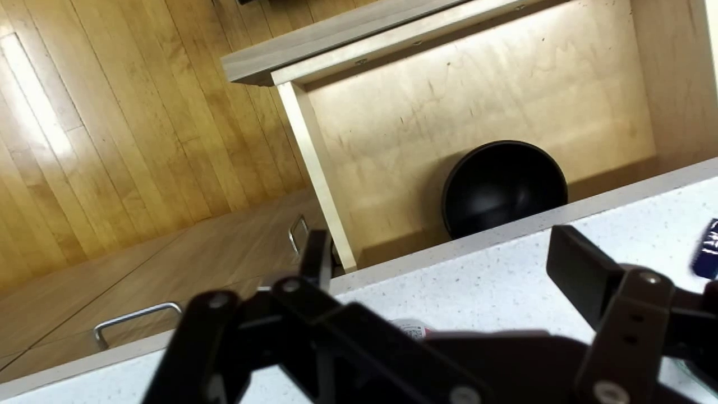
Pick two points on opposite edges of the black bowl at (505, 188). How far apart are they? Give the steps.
True span ≈ 11.4 cm
Opposite edges: (441, 201), (557, 164)
Span in the image = sqrt((557 - 441)^2 + (201 - 164)^2) = 122 px
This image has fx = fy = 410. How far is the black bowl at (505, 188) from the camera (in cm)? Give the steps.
Distance from the camera = focal length * true span / span in the image = 410 * 11.4 / 122 = 38.3 cm
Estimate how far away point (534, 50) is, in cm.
41.9
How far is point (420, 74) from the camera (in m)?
0.426
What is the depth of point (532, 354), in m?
0.092
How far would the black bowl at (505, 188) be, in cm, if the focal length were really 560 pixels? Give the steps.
Distance from the camera = focal length * true span / span in the image = 560 * 11.4 / 122 = 52.3 cm
